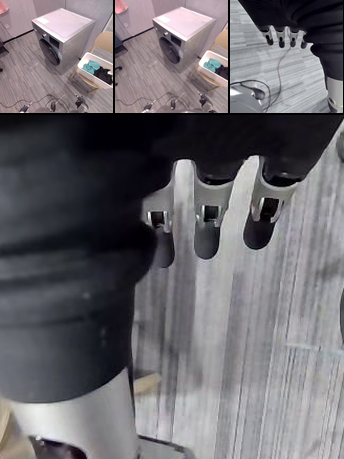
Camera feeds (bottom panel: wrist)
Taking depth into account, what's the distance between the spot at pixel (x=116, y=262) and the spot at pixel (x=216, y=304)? 0.610 m
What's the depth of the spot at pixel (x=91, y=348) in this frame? 0.055 m
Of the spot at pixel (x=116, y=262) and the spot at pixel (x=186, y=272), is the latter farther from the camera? yep
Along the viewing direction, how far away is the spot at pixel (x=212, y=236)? 0.180 m
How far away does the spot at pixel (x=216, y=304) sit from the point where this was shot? 0.652 m
